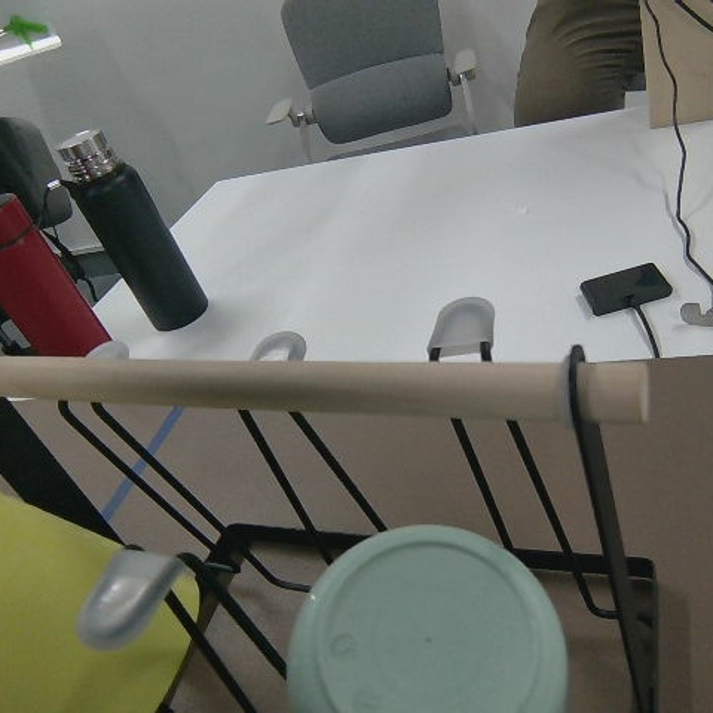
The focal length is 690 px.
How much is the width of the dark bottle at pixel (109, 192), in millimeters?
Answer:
About 68 millimeters
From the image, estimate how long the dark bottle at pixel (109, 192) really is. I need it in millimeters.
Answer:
About 232 millimeters
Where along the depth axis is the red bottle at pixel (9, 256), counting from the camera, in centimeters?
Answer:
About 60.5 centimeters
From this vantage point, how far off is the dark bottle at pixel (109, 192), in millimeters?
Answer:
About 720 millimeters
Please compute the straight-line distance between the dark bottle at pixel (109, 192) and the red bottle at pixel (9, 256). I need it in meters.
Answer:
About 0.146 meters
